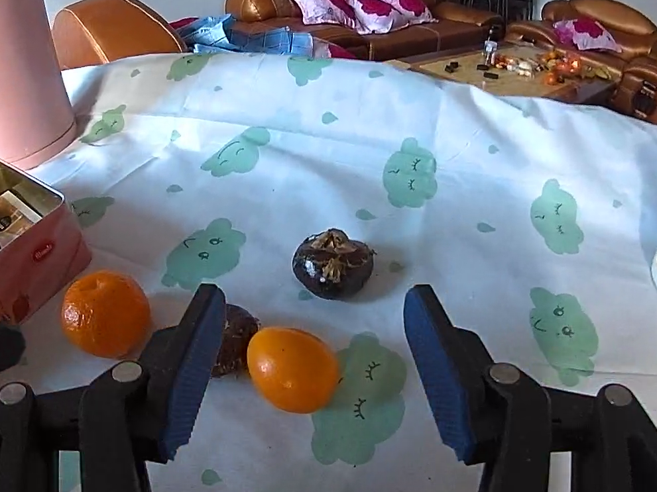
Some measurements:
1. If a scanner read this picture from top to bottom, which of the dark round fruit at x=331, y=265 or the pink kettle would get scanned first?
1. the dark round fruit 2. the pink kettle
2
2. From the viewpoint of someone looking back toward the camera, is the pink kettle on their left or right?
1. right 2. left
1
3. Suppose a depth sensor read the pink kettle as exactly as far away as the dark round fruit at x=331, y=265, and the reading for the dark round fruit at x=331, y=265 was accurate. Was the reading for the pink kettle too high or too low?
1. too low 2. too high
1
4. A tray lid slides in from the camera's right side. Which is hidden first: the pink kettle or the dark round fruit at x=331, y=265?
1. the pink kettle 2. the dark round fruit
2
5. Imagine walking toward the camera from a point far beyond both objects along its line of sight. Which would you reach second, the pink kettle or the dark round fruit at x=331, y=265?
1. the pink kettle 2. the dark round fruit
2
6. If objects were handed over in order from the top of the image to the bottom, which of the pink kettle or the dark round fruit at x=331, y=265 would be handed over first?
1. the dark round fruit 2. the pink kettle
2
